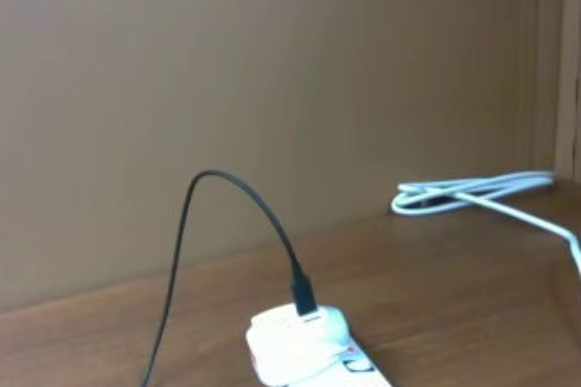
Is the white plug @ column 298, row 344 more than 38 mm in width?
yes
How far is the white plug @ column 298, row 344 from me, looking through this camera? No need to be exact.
Somewhere near 366 mm.
